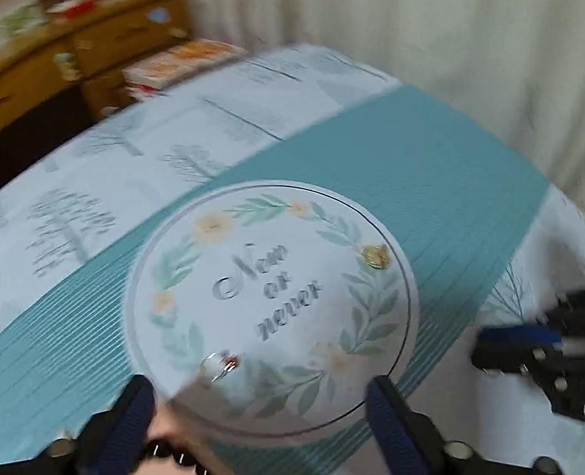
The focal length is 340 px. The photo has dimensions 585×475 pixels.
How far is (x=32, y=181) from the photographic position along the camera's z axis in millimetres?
306

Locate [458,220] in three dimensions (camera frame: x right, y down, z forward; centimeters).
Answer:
(14.3, -1.9, 27.0)

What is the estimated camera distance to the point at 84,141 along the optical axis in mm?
343

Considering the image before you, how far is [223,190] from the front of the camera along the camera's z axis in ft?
0.930

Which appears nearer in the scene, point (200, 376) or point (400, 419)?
point (400, 419)

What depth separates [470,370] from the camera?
7.51 inches

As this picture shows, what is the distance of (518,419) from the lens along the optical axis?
16.8 cm

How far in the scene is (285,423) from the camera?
0.561 feet

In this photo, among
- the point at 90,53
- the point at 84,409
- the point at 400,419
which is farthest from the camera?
the point at 90,53

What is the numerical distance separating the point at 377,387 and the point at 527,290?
0.690 ft

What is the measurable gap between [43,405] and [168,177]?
0.721 ft

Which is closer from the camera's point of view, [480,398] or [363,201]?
[480,398]

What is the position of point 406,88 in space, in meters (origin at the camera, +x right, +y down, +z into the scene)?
(0.156, -0.205, 0.414)

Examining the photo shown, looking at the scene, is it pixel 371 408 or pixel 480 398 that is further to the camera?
pixel 480 398

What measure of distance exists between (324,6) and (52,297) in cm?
63.6

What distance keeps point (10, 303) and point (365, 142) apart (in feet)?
1.190

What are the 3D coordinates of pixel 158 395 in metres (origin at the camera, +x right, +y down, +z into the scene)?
(-0.080, 0.094, 0.177)

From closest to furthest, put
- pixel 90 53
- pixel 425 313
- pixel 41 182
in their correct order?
pixel 425 313, pixel 41 182, pixel 90 53

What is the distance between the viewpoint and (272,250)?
0.803 feet

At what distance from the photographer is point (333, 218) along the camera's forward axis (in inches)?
10.44

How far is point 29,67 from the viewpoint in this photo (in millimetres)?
597

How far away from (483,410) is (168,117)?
16.13 inches

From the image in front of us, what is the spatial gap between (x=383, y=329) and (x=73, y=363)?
0.212m
